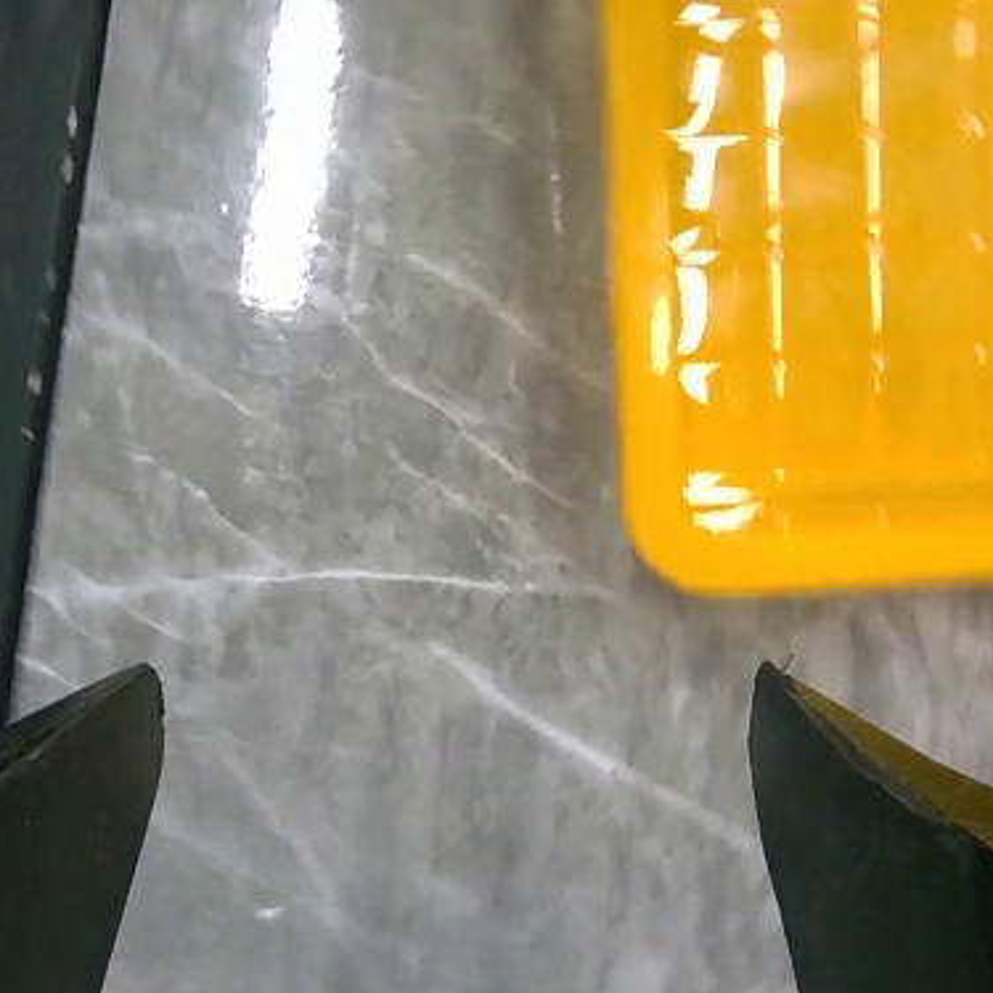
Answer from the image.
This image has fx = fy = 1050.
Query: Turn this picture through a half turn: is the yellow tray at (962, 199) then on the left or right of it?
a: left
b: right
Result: a
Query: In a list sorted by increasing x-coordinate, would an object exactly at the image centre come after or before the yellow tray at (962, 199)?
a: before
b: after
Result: a
